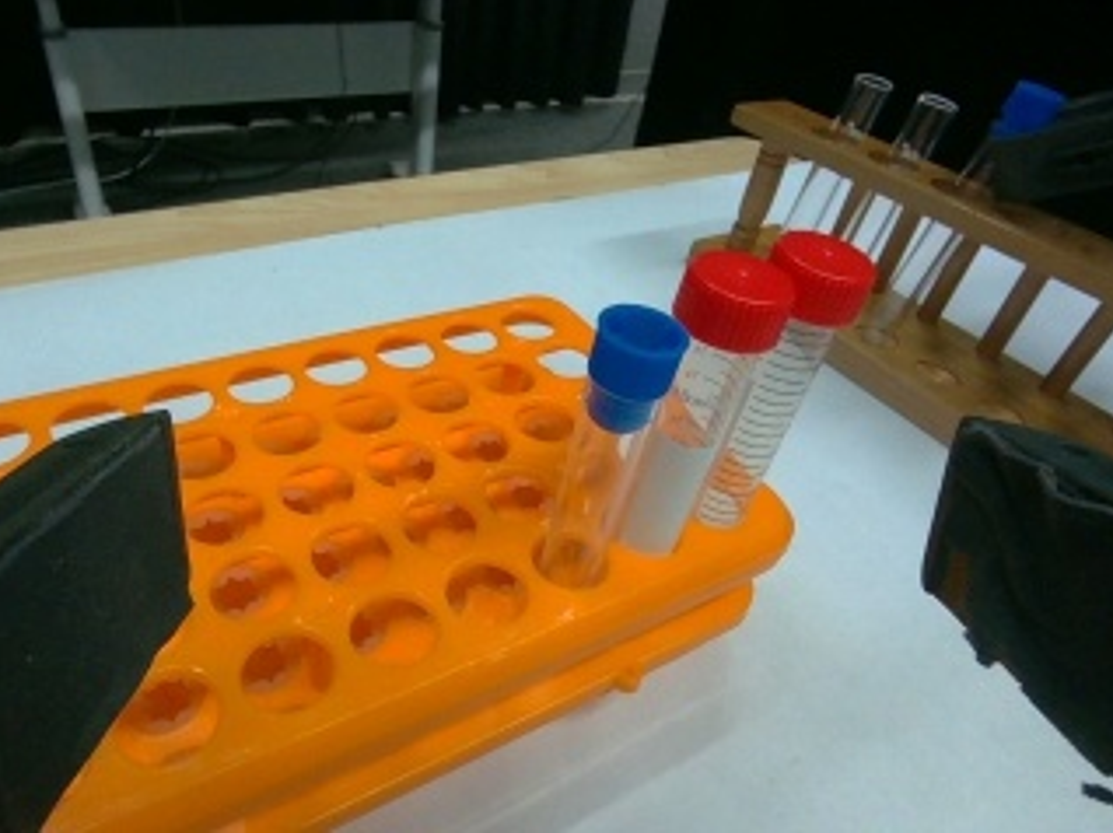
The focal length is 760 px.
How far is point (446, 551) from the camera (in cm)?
17.9
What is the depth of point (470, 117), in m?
2.379
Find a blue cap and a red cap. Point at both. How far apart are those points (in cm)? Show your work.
Blue cap: at (638, 344), depth ≈ 13.1 cm
Red cap: at (733, 302), depth ≈ 13.6 cm
Gap in the image plane ≈ 2.0 cm
Depth gap = 13.6 - 13.1 = 0.5 cm
Distance = √(gap in the image plane² + depth gap²) = √(2.0² + 0.5²) = 2.1 cm
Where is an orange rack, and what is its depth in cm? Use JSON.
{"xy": [376, 649], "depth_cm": 16.0}
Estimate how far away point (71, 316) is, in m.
0.312
